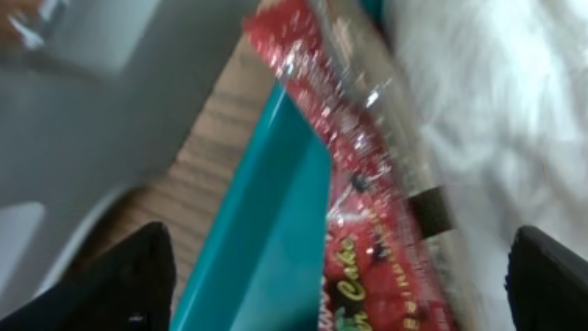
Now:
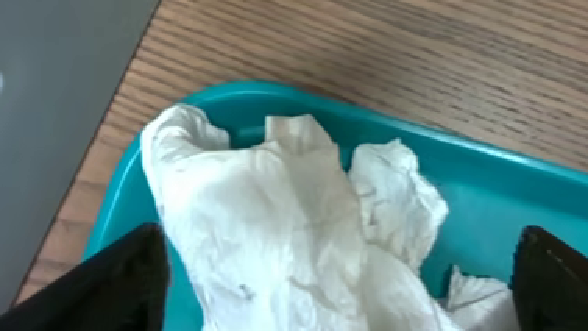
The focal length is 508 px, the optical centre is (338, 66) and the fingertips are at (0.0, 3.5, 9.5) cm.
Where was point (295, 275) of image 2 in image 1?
[559, 125]
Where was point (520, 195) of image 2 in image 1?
out of view
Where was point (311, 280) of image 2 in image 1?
[575, 135]
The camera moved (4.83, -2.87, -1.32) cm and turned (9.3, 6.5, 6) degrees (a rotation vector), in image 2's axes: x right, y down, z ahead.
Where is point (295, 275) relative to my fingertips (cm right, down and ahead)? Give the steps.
Match in image 1: (559, 125)
Lens distortion: small
Corrected for the turn = (559, 125) rotated by (-9.3, -6.5, -6) degrees = (508, 186)
Disparity in x = 508 − 295 = 213 px
Pixels from centre = 508 − 338 = 170 px
Depth = (focal length × move right − pixels from centre × move ahead) ÷ disparity = (508 × 4.83 − 170 × (-1.32)) ÷ 213 = (2453.64 − (-224.4)) ÷ 213 = 2678.04 ÷ 213 = 12.6 cm
Right of the camera = (x − centre x) × depth ÷ focal length = (295 − 338) × 12.6 ÷ 508 = -1.1 cm
Down from the camera = (y − centre y) × depth ÷ focal length = (275 − 66) × 12.6 ÷ 508 = 5.2 cm
Offset = (right, down, depth) − fingertips = (-1.1, 5.2, 12.6) − (0.0, 3.5, 9.5) = (-1.1, 1.7, 3.1) cm
Between the fingers? no
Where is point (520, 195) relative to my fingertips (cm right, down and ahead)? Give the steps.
Match in image 1: out of view, so can't triangulate
Estimated depth ≈ 17.6 cm
Right of the camera = (x − centre x) × depth ÷ focal length = (520 − 338) × 17.6 ÷ 508 = 6.3 cm
Down from the camera = (y − centre y) × depth ÷ focal length = (195 − 66) × 17.6 ÷ 508 = 4.5 cm
Offset = (right, down, depth) − fingertips = (6.3, 4.5, 17.6) − (0.0, 3.5, 9.5) = (6.3, 1.0, 8.1) cm
Between the fingers? no
